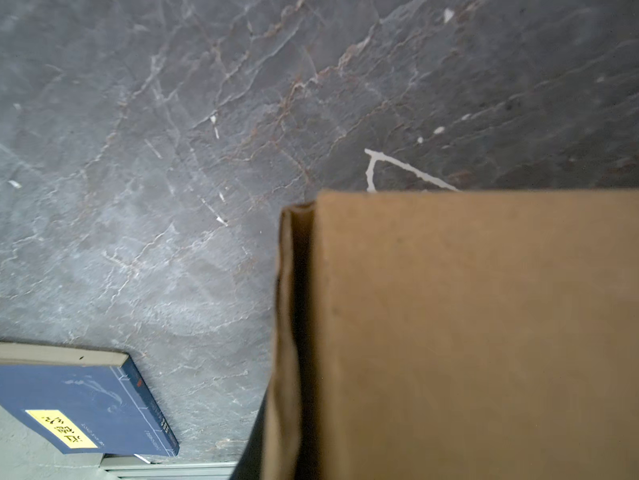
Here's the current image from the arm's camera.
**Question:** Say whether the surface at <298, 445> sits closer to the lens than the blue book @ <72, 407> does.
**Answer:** yes

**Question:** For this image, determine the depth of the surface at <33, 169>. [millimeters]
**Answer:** 112 millimeters

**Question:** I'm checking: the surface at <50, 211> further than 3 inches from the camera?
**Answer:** yes

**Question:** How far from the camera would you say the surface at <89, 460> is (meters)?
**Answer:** 0.33 meters

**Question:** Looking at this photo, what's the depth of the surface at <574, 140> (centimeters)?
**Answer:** 11 centimeters

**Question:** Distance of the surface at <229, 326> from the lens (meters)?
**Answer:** 0.18 meters

